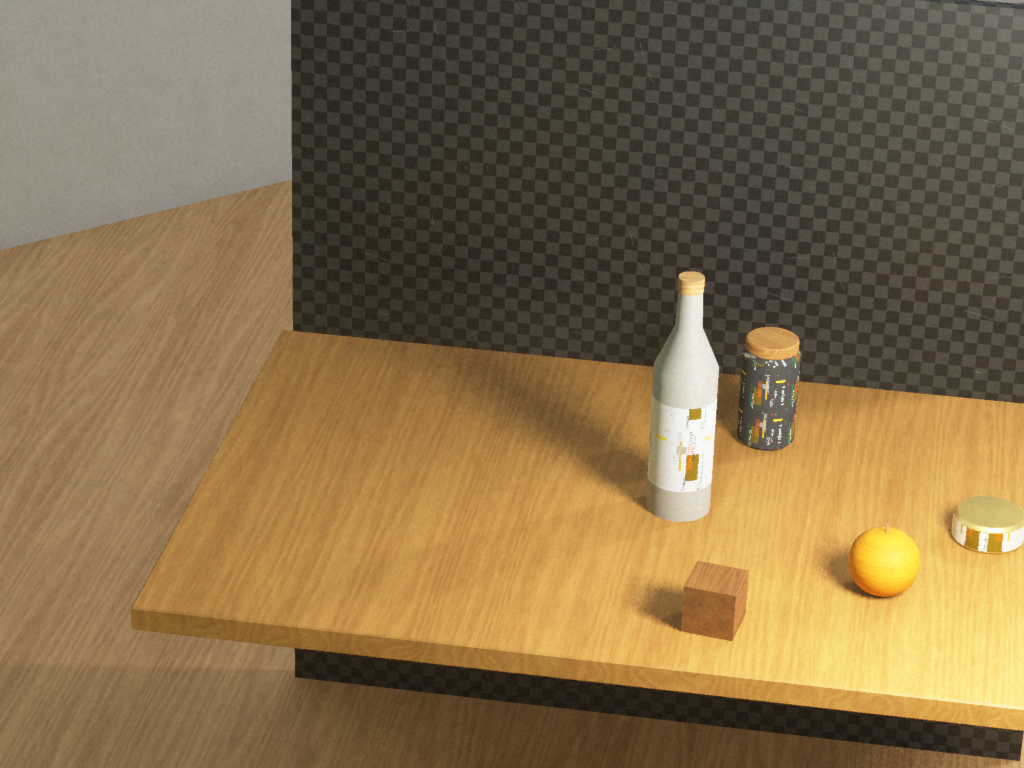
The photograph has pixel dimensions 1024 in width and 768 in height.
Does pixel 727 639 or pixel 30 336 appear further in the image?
pixel 30 336

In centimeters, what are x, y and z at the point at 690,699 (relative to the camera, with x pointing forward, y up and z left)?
(423.9, -44.6, -25.2)

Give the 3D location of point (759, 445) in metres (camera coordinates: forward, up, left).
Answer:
(3.692, -0.076, -0.305)

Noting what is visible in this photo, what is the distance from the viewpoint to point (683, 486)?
11.532ft

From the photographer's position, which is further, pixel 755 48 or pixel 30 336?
pixel 30 336

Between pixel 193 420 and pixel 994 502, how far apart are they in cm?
186.8

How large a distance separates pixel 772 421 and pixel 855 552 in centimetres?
34.0

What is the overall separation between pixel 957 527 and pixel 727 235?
0.60 meters

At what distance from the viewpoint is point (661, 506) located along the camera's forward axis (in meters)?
3.54

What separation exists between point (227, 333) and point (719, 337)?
156.2cm

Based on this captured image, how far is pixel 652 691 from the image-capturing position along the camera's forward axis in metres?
4.24

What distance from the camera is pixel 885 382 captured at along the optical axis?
3.97 m

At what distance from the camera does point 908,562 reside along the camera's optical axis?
3359 millimetres

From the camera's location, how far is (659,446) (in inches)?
137.97

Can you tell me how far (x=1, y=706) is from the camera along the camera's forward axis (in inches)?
167.15

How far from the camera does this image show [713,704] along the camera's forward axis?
4.24 m
